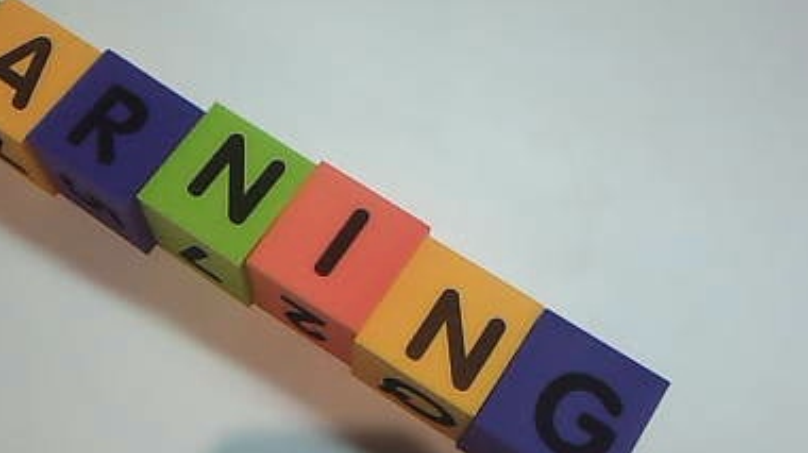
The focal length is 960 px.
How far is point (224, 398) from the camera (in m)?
0.393
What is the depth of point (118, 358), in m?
0.399
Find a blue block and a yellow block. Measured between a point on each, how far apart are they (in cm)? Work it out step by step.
Blue block: at (560, 424), depth ≈ 33.6 cm
Yellow block: at (447, 328), depth ≈ 34.9 cm
Offset in the image plane ≈ 4.9 cm
Depth offset = 34.9 − 33.6 = 1.3 cm
Total distance = √(offset in the image plane² + depth offset²) = √(4.9² + 1.3²) = 5.1 cm
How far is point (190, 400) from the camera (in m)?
0.392
